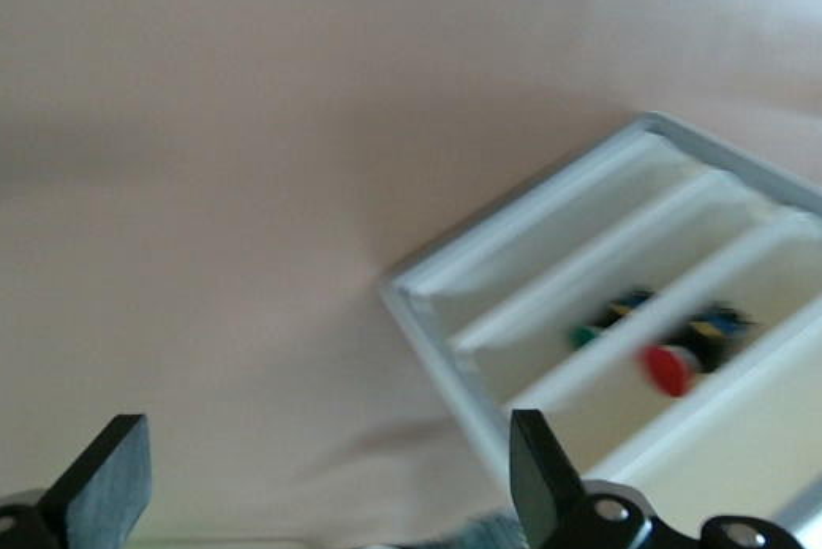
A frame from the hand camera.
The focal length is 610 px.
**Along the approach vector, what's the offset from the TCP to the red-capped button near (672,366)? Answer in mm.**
243

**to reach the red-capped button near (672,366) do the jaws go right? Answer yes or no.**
yes

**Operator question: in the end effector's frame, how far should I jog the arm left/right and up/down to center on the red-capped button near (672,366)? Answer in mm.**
right by 214, then down by 76

